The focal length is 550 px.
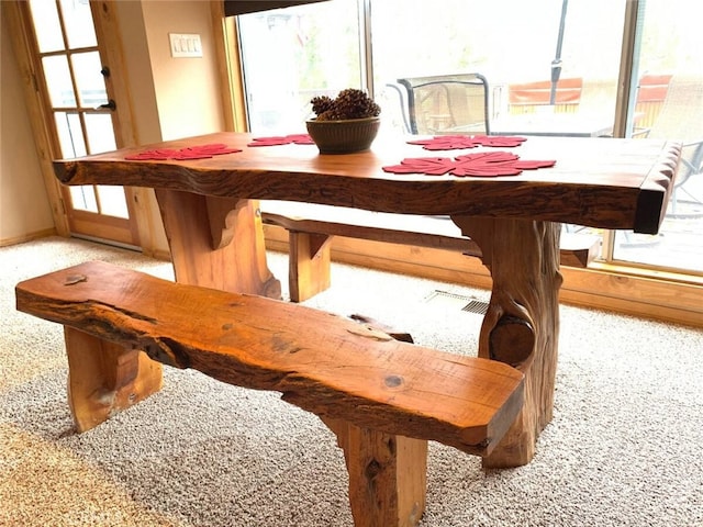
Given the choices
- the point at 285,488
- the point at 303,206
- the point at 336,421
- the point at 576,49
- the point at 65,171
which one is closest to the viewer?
the point at 336,421

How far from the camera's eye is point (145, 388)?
188cm

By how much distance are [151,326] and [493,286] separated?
85 cm

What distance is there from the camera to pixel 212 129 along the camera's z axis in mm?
3320

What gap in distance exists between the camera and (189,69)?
3.13 m

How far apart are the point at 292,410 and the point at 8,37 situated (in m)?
3.42

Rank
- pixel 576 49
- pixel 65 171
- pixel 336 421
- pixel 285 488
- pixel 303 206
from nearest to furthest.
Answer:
pixel 336 421 < pixel 285 488 < pixel 65 171 < pixel 576 49 < pixel 303 206

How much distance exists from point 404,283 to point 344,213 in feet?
1.79

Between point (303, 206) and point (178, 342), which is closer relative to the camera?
point (178, 342)

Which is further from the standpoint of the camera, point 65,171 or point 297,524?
point 65,171

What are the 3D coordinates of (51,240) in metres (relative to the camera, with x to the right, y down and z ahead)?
(-2.13, -0.16, 3.92)

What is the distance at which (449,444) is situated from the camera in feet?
2.97

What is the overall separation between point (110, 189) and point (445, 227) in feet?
8.31

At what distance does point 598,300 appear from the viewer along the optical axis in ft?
7.93

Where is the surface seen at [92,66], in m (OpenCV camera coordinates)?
(-1.56, -1.19, 3.34)

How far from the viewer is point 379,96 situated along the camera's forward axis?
2926 mm

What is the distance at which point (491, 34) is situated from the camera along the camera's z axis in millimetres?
2518

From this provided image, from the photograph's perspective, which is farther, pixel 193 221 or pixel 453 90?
pixel 453 90

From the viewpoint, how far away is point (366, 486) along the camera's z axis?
115cm

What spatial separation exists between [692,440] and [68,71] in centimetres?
375

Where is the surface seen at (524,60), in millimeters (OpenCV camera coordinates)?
(770, -903, 2463)

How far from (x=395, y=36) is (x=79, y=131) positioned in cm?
216

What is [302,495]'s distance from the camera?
1393mm
